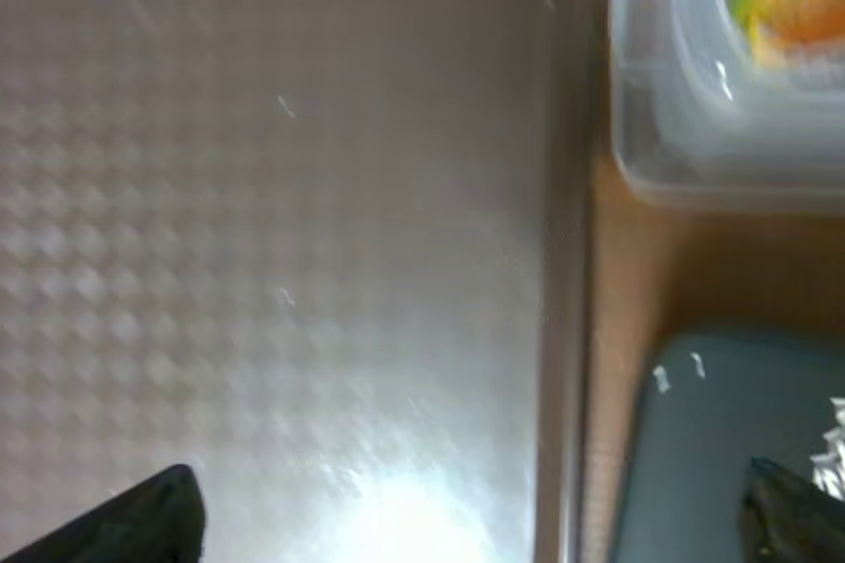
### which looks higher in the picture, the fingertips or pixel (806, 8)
pixel (806, 8)

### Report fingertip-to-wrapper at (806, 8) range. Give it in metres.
roughly 0.179 m

